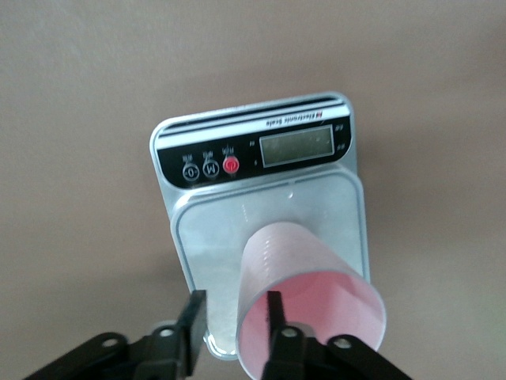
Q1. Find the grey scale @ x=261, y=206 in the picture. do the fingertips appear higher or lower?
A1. Lower

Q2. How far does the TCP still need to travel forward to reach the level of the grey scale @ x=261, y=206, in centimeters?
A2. Roughly 7 cm

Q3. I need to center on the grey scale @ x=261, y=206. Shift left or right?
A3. Right

